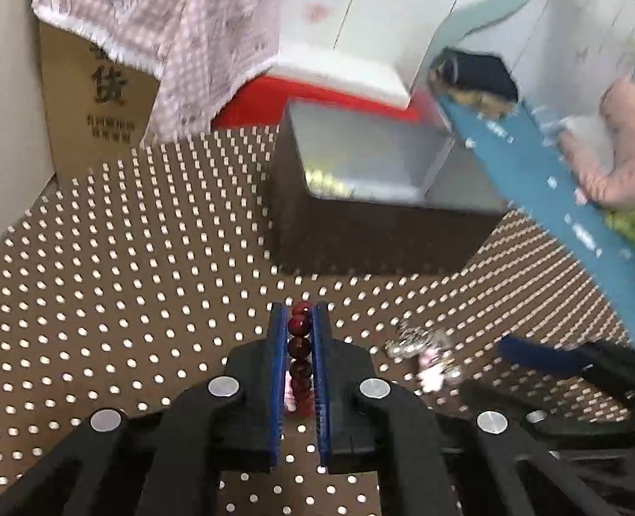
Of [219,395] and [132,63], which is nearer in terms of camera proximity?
[219,395]

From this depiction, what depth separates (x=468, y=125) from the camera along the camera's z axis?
3.908ft

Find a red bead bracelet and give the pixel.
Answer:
[299,351]

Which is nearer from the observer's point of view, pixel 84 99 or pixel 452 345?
pixel 452 345

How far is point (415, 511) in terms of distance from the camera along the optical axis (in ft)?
0.162

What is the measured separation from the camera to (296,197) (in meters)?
0.203

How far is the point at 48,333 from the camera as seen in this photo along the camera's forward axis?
16.5 centimetres

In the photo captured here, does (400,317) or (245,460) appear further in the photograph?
(400,317)

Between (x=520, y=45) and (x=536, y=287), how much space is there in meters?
1.564

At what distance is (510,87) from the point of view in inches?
48.77

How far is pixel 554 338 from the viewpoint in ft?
0.877

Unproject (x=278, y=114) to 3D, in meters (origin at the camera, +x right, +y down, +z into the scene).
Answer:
(-0.134, -0.496, 1.254)

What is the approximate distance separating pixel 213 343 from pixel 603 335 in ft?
1.132

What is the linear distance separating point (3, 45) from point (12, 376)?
2.734ft

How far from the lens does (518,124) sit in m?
1.362

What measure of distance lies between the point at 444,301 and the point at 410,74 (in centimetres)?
150.7

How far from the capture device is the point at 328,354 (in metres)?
0.098

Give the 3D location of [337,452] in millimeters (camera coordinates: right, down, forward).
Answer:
(4, 39, 68)
